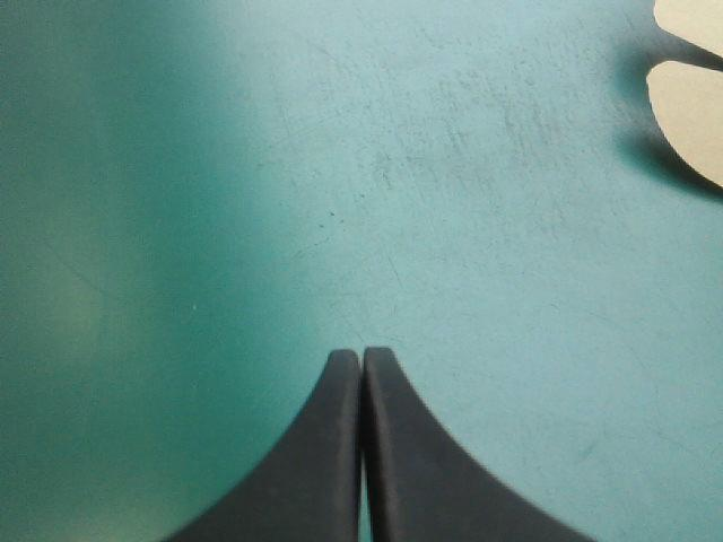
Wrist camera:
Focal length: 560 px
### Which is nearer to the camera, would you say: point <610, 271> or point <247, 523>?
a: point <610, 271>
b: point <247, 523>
b

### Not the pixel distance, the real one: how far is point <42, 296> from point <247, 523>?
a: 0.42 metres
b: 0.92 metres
a

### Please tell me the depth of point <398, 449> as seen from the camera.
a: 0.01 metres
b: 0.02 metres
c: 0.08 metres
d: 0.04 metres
c

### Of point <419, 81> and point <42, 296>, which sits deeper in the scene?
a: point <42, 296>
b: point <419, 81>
b

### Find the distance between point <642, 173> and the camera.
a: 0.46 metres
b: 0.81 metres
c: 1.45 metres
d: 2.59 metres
a

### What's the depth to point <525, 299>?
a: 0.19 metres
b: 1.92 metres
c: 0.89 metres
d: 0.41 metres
d

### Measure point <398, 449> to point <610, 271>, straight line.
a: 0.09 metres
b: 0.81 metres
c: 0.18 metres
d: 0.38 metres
d

